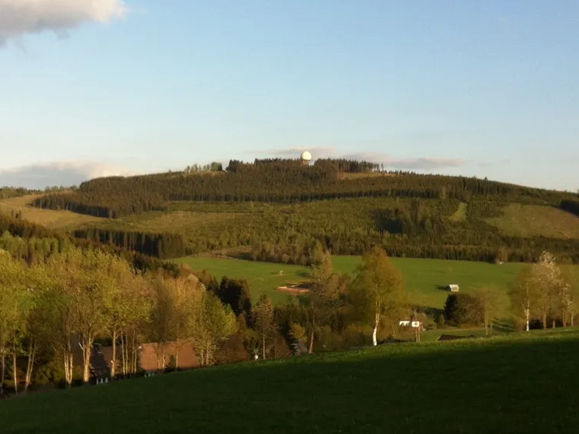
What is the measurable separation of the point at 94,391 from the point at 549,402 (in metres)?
24.8

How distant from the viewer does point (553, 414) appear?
18741mm

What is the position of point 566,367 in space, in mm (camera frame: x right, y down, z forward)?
(9818, 5373, 26385)

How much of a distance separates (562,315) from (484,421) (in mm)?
60603

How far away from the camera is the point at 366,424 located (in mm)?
19607

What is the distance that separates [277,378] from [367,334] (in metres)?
42.6

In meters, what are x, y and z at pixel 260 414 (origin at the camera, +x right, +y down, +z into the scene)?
(-0.99, 6.35, 22.92)

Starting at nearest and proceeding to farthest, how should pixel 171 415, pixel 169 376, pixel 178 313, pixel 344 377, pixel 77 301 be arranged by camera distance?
1. pixel 171 415
2. pixel 344 377
3. pixel 169 376
4. pixel 77 301
5. pixel 178 313

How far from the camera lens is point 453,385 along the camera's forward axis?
25.9 m

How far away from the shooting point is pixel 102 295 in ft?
178

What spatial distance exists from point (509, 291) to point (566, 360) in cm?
4764

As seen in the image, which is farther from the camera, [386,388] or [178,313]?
[178,313]

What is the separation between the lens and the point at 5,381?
6576cm

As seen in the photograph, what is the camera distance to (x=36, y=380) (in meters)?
64.2

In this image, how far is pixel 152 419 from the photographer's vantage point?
23.7 meters

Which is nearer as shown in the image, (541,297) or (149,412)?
(149,412)

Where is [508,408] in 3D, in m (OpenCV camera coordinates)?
(5.97, 5.28, 20.25)

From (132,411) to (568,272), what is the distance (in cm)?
6234

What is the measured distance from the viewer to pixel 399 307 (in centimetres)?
6808

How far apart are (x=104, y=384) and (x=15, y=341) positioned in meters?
14.9

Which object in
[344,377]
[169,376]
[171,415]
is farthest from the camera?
[169,376]

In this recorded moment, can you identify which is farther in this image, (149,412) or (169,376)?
(169,376)

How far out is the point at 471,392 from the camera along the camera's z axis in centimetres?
2394
